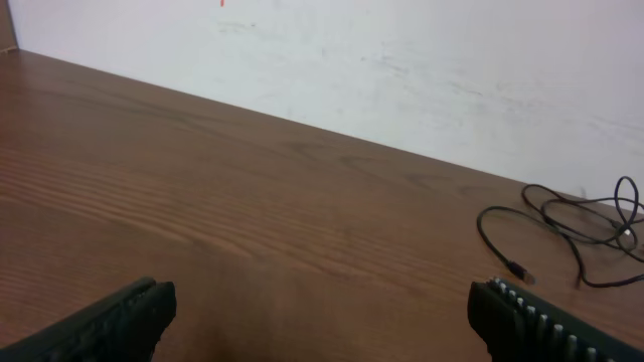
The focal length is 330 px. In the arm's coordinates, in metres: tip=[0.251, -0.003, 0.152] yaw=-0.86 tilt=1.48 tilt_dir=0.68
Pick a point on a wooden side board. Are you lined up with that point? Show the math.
Wooden side board: at (303, 224)
Where the gripper would land if lowered vertically: below the image
Gap right in the image ≈ 0.018 m
Gap up in the image ≈ 0.231 m
Image right, in the arm's axes = (cos(yaw), sin(yaw)) = (cos(-0.86), sin(-0.86)) = (0.652, -0.758)
Image up, in the arm's axes = (-sin(yaw), cos(yaw)) = (0.758, 0.652)
Move = gap right * image right + gap up * image up = 0.018 * (0.652, -0.758) + 0.231 * (0.758, 0.652) = (0.187, 0.137) m
Target = tip + move = (0.251, -0.003) + (0.187, 0.137) = (0.438, 0.134) m
Length of the move = sqrt(0.187^2 + 0.137^2) = 0.232 m
Lined up (within 0.02 m)? 0.232 >= 0.02, so no
